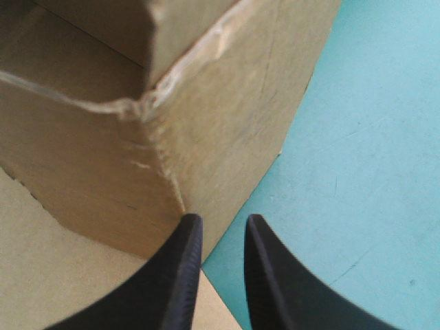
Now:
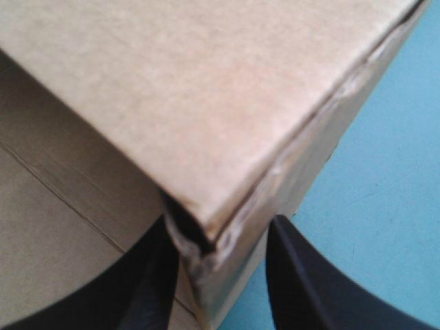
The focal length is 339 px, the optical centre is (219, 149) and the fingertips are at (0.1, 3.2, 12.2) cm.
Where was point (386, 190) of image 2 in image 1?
[369, 128]
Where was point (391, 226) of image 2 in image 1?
[373, 161]
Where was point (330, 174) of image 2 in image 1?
[313, 114]
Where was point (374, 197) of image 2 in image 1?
[357, 135]
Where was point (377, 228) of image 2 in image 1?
[359, 164]
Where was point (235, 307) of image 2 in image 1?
[224, 239]
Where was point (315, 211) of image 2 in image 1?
[298, 150]
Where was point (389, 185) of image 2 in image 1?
[372, 122]
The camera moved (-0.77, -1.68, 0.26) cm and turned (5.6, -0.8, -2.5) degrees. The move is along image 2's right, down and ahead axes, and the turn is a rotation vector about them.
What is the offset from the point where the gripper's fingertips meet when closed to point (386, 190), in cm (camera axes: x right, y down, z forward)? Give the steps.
Same point in image 1: (369, 128)
Lens distortion: small
Corrected for the turn = (369, 128) rotated by (-5.6, 0.8, 2.5) degrees = (375, 168)
Disparity in y = 168 − 190 = -22 px
Pixels from centre = 168 − 149 = 19 px
Depth = (focal length × move down − pixels from centre × move ahead) ÷ disparity = (339 × (-1.68) − 19 × 0.26) ÷ (-22) = (-569.52 − 4.94) ÷ (-22) = -574.46 ÷ (-22) = 26.1 cm
Right of the camera = (x − centre x) × depth ÷ focal length = (386 − 219) × 26.1 ÷ 339 = 12.9 cm
Down from the camera = (y − centre y) × depth ÷ focal length = (190 − 149) × 26.1 ÷ 339 = 3.2 cm
Offset = (right, down, depth) − fingertips = (12.9, 3.2, 26.1) − (0.1, 3.2, 12.2) = (12.8, 0.0, 13.9) cm
Between the fingers? no
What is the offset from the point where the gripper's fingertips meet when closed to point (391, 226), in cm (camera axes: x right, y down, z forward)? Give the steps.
Same point in image 1: (373, 161)
Lens distortion: small
Corrected for the turn = (373, 161) rotated by (-5.6, 0.8, 2.5) degrees = (379, 202)
Disparity in y = 202 − 226 = -24 px
Pixels from centre = 202 − 149 = 53 px
Depth = (focal length × move down − pixels from centre × move ahead) ÷ disparity = (339 × (-1.68) − 53 × 0.26) ÷ (-24) = (-569.52 − 13.78) ÷ (-24) = -583.3 ÷ (-24) = 24.3 cm
Right of the camera = (x − centre x) × depth ÷ focal length = (391 − 219) × 24.3 ÷ 339 = 12.3 cm
Down from the camera = (y − centre y) × depth ÷ focal length = (226 − 149) × 24.3 ÷ 339 = 5.5 cm
Offset = (right, down, depth) − fingertips = (12.3, 5.5, 24.3) − (0.1, 3.2, 12.2) = (12.2, 2.3, 12.1) cm
Between the fingers? no
